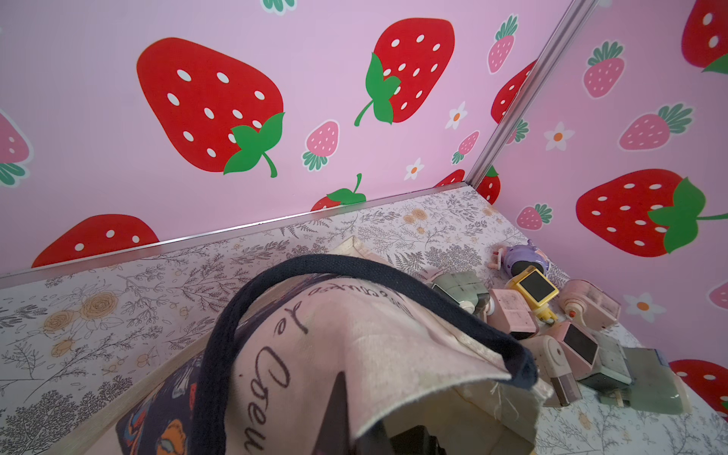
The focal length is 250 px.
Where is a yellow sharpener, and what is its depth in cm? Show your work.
Position in the image: (534, 286)
Edge pixels: (528, 305), (550, 282)
Span in pixels = sqrt((550 - 528)**2 + (305 - 282)**2) = 32 px
Actual span ~ 5.5 cm
Depth = focal length * actual span / span in pixels = 250 * 5.5 / 32 = 43.0 cm
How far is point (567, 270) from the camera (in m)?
0.66
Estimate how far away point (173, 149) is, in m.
0.36
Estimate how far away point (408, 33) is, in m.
0.41
